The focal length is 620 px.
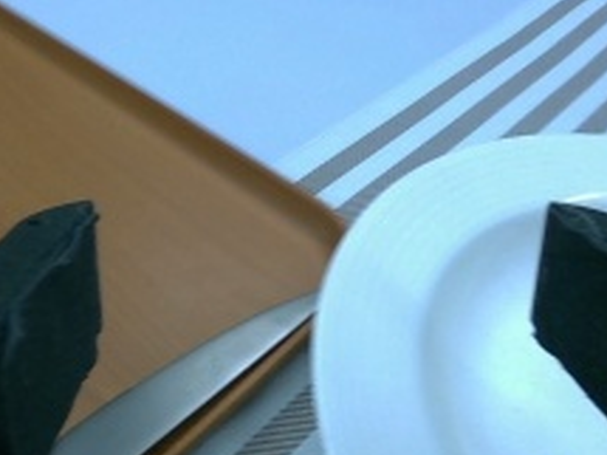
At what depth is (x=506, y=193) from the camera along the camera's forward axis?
21.7 centimetres

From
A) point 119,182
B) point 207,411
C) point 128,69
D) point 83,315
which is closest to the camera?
point 83,315

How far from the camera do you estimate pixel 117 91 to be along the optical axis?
28.7 centimetres

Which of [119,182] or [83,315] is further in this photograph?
[119,182]

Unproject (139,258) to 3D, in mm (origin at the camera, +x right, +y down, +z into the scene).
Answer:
(-59, 11, 219)

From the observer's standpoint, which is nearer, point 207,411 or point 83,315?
point 83,315

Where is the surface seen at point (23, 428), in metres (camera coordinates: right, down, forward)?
(-0.031, 0.022, 0.067)

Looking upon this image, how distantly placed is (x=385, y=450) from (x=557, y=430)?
6.4 cm

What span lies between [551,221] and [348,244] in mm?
95

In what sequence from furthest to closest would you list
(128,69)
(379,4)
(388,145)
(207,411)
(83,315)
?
(379,4) → (128,69) → (388,145) → (207,411) → (83,315)

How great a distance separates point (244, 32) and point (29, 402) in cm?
31.6

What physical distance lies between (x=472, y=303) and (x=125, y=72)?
0.218 meters

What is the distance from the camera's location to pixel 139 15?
36.5cm

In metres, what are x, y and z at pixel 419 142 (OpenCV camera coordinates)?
(0.053, -0.039, 0.286)

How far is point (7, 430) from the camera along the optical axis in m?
0.064

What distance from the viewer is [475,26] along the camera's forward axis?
0.372m

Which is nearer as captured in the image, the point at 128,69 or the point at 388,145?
the point at 388,145

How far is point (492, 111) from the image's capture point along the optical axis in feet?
1.010

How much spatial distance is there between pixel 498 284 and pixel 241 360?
0.288ft

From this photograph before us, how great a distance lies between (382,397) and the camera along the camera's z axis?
15.6cm

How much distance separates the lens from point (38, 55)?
316 mm

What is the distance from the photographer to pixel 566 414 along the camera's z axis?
184 mm
